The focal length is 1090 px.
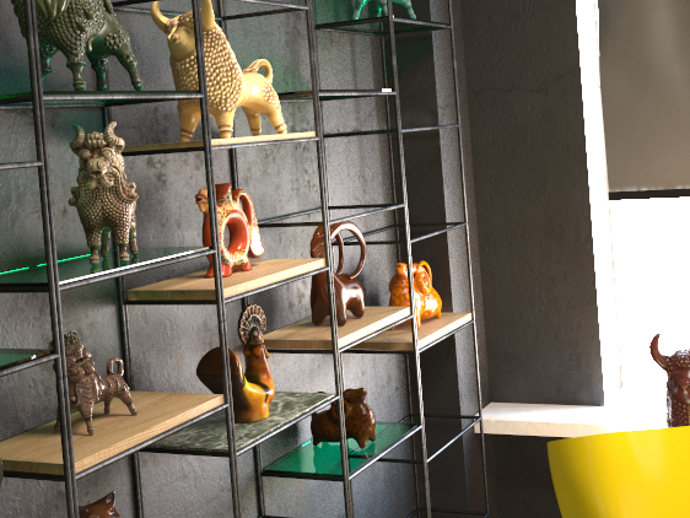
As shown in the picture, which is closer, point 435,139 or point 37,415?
point 37,415

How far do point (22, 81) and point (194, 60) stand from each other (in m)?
0.39

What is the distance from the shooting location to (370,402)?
11.9 feet

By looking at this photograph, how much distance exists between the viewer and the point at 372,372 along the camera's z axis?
144 inches

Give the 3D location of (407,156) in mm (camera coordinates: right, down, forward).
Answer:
(218, -361, 3805)

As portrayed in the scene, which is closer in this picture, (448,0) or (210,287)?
(210,287)

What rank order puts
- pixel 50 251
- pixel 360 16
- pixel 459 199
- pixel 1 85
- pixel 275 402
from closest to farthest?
pixel 50 251 < pixel 1 85 < pixel 275 402 < pixel 360 16 < pixel 459 199

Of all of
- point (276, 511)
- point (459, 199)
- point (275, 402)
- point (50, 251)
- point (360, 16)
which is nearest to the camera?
point (50, 251)

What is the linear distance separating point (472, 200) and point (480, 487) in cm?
104

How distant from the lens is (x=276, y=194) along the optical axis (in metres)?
3.13

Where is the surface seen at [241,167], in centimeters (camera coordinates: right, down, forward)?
(-28, -25, 296)

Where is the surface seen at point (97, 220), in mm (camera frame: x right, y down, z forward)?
(-478, -77, 2147)

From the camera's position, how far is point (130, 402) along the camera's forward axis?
90.5 inches

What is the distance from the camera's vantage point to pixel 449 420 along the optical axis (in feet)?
12.7

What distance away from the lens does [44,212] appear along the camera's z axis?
1.92 metres

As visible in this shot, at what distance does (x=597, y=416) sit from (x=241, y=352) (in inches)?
57.3

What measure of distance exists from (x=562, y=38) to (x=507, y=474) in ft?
5.35

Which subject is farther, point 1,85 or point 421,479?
point 421,479

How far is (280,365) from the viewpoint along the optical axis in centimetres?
314

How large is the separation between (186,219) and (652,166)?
177 cm

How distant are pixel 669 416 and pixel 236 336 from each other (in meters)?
1.28

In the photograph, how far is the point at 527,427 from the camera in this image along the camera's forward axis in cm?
386

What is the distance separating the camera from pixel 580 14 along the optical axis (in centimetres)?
378
